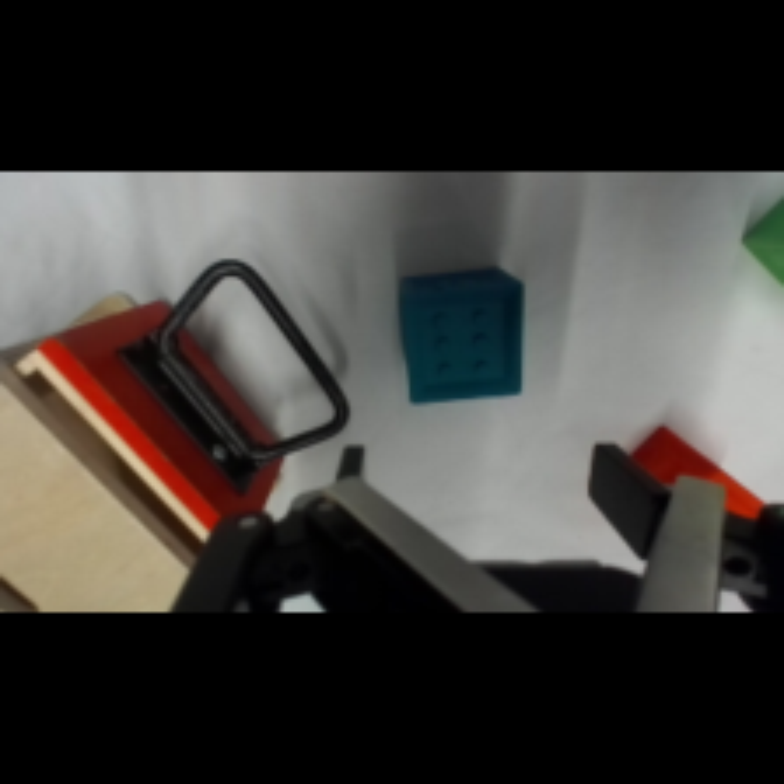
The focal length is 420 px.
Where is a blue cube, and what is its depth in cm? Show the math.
Pixel: (463, 334)
Endpoints: (404, 336), (519, 336)
Size in the image = 519 - 404 = 115 px
Real size: about 5.4 cm
Depth = focal length * real size / size in the image = 420 * 5.4 / 115 = 19.7 cm
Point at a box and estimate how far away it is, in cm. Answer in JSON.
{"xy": [78, 481], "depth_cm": 16.5}
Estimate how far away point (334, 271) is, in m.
0.235
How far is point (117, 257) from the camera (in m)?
0.234
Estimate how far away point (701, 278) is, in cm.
23.5
